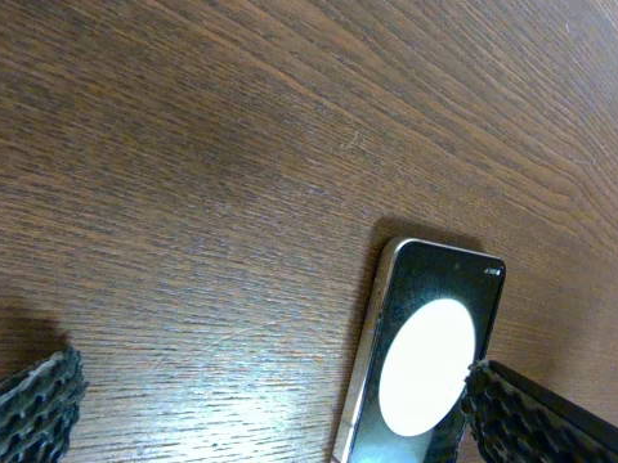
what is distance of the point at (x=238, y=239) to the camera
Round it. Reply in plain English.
It's about 12 cm away.
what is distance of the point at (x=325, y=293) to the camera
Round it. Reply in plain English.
It's about 14 cm away.
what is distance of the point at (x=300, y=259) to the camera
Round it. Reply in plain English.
It's about 13 cm away.
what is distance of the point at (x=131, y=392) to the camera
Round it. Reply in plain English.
It's about 11 cm away.
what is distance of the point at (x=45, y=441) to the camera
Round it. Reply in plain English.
It's about 8 cm away.
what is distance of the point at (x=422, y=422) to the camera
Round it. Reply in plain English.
It's about 17 cm away.
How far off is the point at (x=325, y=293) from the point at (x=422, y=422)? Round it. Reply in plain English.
Approximately 8 cm.
